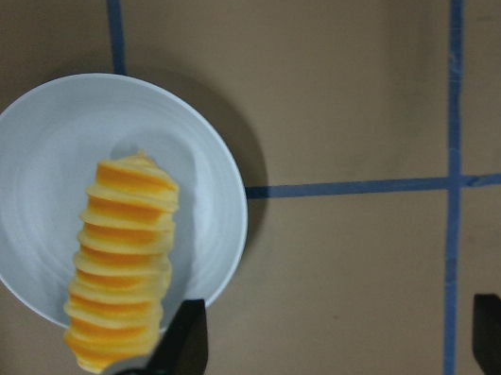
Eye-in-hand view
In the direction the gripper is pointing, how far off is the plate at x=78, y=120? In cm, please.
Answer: Approx. 20.7 cm.
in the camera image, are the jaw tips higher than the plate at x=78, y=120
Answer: No.
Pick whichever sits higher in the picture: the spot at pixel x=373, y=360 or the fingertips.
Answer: The fingertips.
